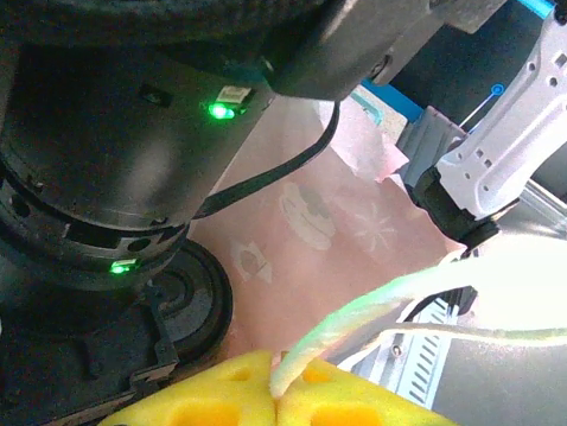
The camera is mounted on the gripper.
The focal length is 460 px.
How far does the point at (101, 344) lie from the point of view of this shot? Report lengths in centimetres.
approximately 15.1 centimetres
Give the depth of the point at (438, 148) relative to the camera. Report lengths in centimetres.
approximately 71.0 centimetres
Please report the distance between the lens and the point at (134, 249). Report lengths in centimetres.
approximately 11.7 centimetres
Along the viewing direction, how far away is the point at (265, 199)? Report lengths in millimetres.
approximately 266 millimetres
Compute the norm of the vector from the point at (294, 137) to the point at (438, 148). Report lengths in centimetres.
approximately 53.1 centimetres
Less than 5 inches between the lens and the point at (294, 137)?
no
